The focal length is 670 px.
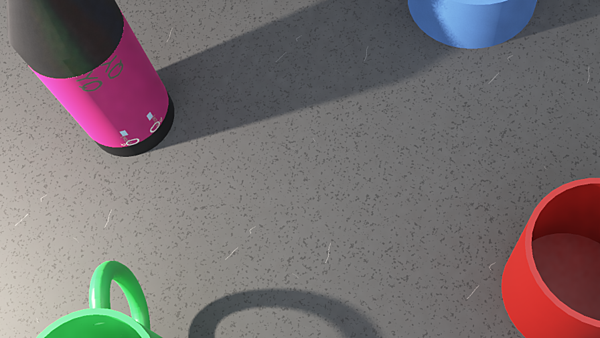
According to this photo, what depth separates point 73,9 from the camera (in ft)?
1.155

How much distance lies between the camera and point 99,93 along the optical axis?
1.297 feet

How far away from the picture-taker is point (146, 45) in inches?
19.95

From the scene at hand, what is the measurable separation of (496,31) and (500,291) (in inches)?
6.94

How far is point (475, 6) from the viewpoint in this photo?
0.428 meters

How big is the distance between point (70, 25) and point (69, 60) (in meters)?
0.020

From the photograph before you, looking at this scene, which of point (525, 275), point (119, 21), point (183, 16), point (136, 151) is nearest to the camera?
point (525, 275)

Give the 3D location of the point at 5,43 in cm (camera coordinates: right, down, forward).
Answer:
(-23.3, -9.9, 52.5)

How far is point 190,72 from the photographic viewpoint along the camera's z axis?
1.612 feet

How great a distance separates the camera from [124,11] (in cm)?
52.4

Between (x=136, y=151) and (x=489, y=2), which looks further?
(x=136, y=151)

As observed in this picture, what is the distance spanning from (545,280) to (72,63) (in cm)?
29.7

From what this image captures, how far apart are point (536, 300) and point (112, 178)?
0.936 ft

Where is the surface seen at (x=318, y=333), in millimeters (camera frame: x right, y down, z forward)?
(11, 98, 399)

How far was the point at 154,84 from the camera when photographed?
436 millimetres

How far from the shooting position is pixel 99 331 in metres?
0.339

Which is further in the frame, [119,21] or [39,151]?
[39,151]

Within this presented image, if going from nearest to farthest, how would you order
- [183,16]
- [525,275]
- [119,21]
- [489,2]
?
[525,275] < [119,21] < [489,2] < [183,16]

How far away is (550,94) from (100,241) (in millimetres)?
316

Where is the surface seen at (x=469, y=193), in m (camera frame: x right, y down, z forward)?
(0.108, 0.016, 0.424)

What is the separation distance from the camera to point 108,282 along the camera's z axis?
1.104 ft

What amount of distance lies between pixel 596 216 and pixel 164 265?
262 mm
